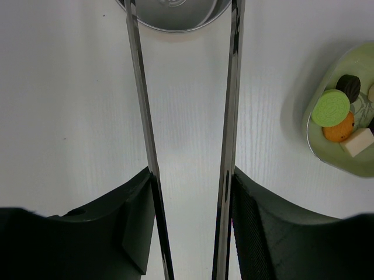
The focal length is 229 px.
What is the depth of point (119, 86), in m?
0.253
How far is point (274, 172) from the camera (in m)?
0.299
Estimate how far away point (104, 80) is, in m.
0.250
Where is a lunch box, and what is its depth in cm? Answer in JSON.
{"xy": [173, 11], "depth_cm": 23.9}
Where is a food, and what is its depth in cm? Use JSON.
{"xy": [338, 114], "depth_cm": 26.7}
